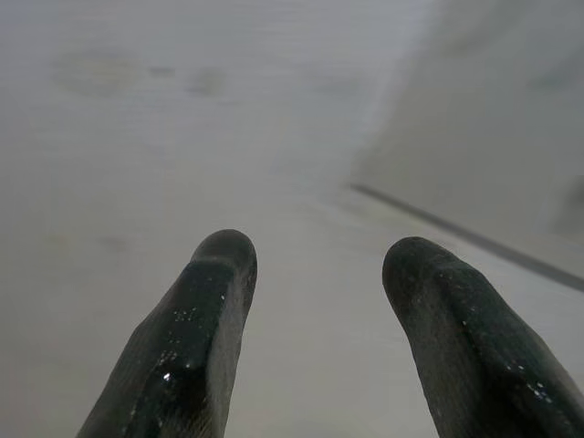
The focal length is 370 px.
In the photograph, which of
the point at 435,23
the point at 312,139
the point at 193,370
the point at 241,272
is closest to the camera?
the point at 193,370

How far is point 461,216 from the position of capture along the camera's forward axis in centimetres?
32.2

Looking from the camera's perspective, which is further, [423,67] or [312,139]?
[312,139]

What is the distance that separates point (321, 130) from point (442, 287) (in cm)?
26.5

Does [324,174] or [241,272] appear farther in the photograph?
[324,174]

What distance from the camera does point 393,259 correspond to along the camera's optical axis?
0.10 m

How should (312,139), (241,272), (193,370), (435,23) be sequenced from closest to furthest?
(193,370), (241,272), (435,23), (312,139)

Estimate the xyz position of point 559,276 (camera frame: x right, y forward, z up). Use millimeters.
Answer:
(231, 320, -51)

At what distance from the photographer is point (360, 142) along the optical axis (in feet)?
1.04

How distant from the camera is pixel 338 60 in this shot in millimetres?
298

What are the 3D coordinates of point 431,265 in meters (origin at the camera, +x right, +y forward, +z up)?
(0.030, 0.081, -0.010)

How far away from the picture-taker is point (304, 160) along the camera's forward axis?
0.33m

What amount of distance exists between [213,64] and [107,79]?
108 mm

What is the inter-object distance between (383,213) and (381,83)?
0.369ft

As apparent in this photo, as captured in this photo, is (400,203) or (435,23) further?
(400,203)

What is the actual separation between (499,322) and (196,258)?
0.06m

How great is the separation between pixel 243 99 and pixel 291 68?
0.165ft

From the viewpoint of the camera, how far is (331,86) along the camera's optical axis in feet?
1.00

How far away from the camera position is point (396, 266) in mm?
96

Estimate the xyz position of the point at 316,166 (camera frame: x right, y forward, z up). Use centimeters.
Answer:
(1.9, 33.4, 4.7)

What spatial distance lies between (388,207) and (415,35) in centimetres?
14.1

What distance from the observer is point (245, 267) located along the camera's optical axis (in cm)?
8.5

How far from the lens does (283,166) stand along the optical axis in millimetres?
341
